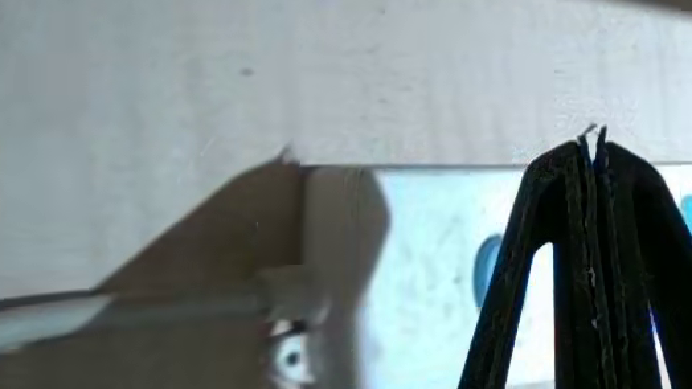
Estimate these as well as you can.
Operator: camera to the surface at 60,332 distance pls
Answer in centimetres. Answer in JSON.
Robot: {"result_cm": 19.1}
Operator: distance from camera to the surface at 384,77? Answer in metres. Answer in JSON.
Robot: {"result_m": 0.227}
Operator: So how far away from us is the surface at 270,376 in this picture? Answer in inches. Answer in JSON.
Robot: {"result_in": 8.3}
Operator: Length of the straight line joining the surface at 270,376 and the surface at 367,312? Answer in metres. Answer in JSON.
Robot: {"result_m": 0.033}
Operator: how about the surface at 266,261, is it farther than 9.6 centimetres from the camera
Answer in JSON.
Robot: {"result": true}
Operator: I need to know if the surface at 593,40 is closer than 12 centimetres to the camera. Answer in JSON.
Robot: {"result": false}
